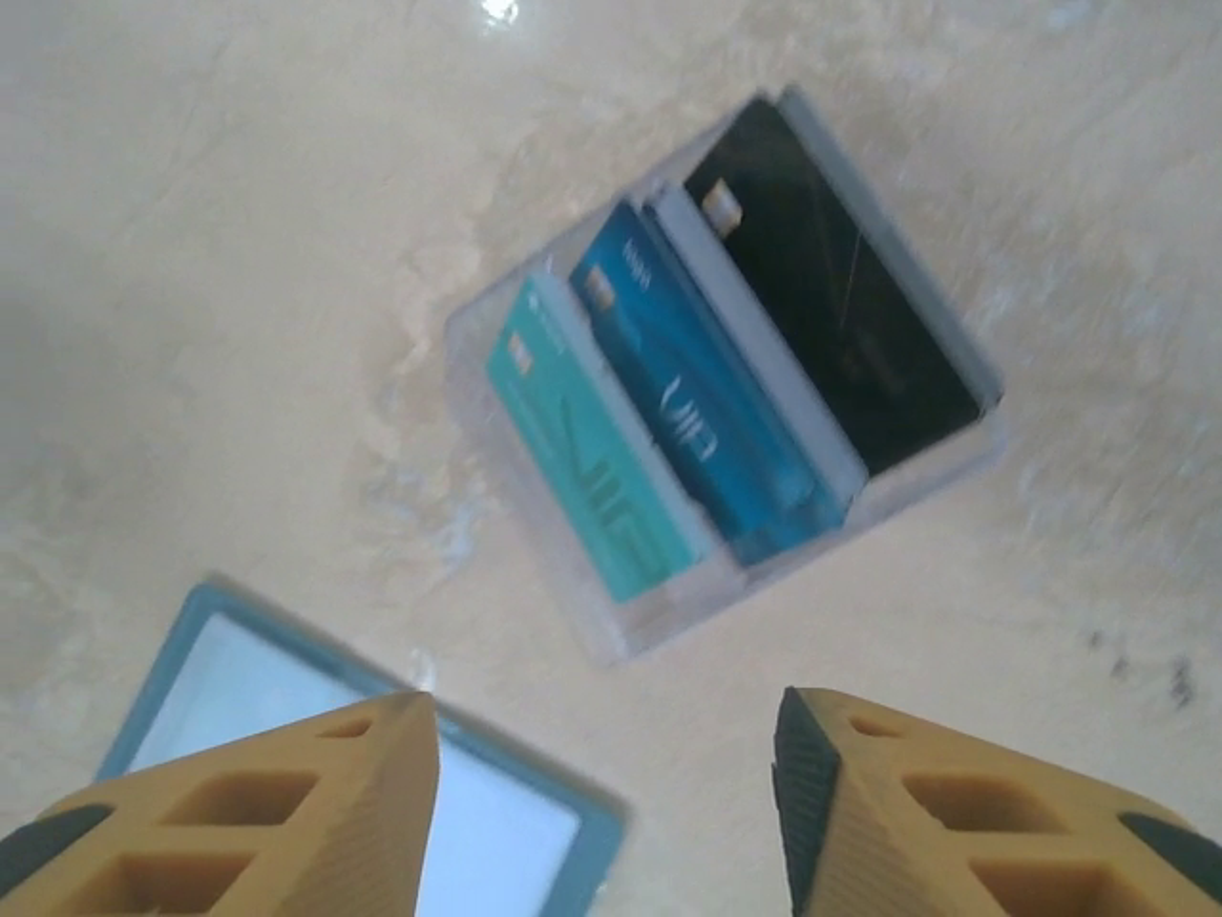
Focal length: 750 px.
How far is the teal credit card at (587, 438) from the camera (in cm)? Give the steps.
True span: about 8.4 cm
Opposite edges: (513, 307), (667, 577)
Apparent span = sqrt((667 - 513)^2 + (577 - 307)^2) = 311 px
Depth = focal length * true span / apparent span = 750 * 8.4 / 311 = 20.3 cm
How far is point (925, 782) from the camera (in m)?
0.07
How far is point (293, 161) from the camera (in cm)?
26.7
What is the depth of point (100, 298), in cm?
27.0
